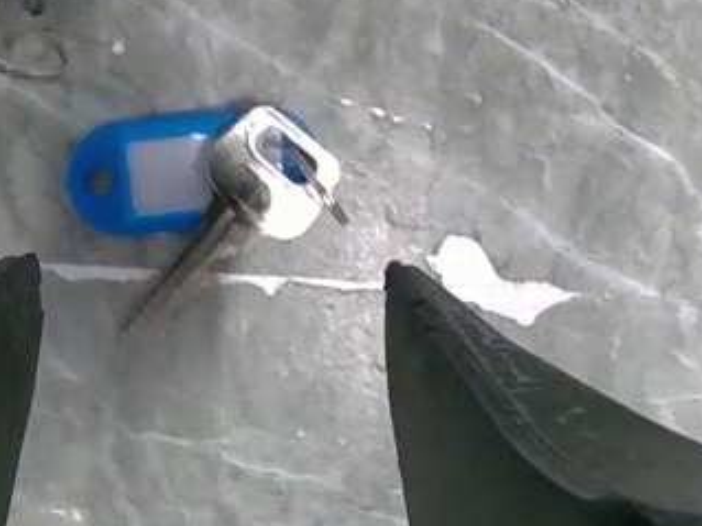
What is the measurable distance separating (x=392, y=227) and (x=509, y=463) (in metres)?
0.119

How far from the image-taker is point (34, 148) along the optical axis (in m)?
0.173

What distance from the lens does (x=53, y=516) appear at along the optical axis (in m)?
0.188

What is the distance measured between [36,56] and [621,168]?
125 mm

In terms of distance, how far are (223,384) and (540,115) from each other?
0.284ft

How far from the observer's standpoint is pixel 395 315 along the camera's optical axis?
0.139 m

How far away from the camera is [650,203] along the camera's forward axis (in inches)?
8.49

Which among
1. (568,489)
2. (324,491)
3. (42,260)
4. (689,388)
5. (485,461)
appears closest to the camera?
(568,489)

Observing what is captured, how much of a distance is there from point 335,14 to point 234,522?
106mm

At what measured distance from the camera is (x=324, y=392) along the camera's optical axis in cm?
20.0

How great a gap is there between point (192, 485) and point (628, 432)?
12.6cm

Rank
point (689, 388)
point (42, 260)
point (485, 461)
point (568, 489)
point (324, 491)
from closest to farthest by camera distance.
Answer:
1. point (568, 489)
2. point (485, 461)
3. point (42, 260)
4. point (324, 491)
5. point (689, 388)

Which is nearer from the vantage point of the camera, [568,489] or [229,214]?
[568,489]

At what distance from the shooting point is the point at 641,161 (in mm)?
213

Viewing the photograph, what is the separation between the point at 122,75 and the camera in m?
0.175

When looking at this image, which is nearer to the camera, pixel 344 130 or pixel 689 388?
pixel 344 130

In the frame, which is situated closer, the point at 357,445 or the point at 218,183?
the point at 218,183

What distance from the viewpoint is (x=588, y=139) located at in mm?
208

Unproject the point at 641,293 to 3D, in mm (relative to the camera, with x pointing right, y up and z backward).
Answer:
(64, -6, -220)

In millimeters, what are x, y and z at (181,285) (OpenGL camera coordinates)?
(-34, -4, -186)

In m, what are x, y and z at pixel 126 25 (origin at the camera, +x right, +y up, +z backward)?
(-0.043, 0.045, -0.173)

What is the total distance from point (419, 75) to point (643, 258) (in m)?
0.067

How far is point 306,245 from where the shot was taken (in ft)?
0.634
